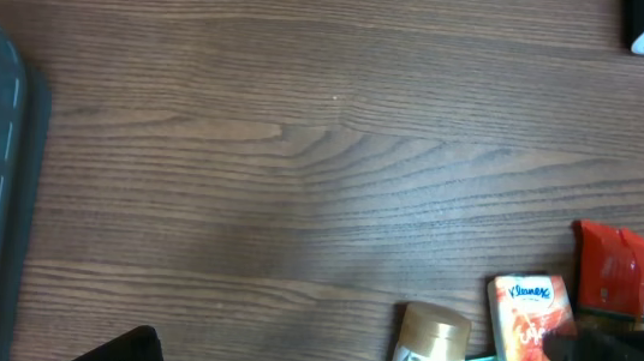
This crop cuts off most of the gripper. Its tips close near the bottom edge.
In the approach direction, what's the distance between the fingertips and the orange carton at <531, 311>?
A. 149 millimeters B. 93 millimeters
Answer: A.
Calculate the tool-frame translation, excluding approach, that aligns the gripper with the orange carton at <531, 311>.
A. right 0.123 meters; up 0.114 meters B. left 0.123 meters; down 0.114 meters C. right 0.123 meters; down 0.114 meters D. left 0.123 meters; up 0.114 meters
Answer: C.
